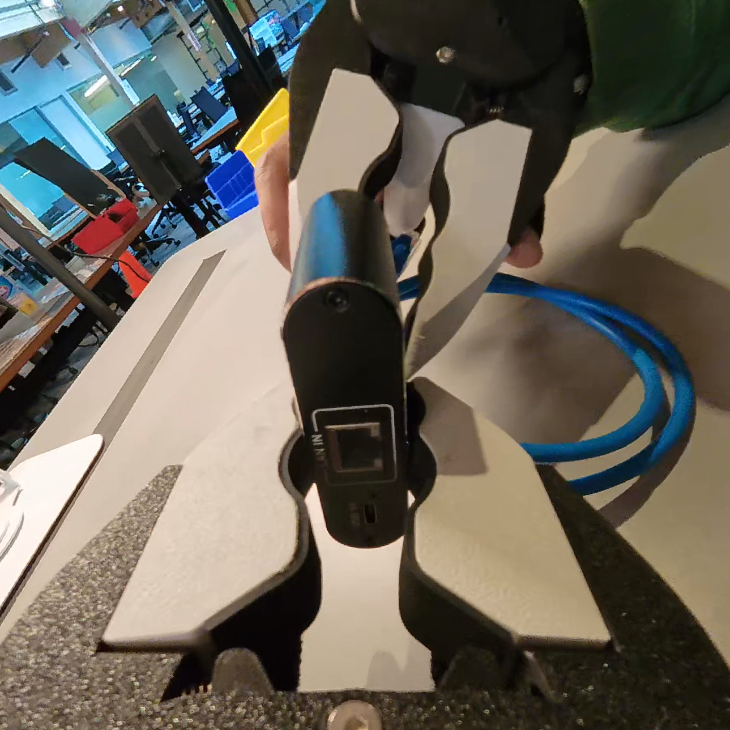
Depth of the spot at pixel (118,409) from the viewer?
Roughly 44.9 centimetres from the viewpoint.

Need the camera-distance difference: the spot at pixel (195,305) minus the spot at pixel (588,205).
26.1 centimetres behind.

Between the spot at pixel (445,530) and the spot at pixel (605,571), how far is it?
Somewhere around 2.5 centimetres.

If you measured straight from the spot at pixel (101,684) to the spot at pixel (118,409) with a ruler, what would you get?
I get 45.1 centimetres.

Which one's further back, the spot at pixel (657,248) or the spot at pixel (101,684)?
The spot at pixel (657,248).

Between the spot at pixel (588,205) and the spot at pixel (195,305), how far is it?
They're about 43.1 centimetres apart.

